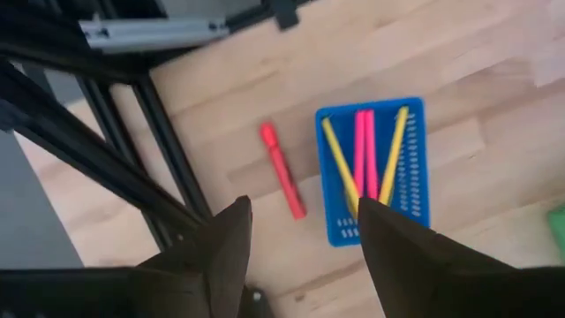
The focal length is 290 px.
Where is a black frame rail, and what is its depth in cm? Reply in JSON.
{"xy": [168, 151], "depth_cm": 33.6}
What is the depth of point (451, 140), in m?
0.355
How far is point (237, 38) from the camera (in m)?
0.336
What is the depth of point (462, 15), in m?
0.334
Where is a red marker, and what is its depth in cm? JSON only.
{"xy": [282, 170], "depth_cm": 34.2}
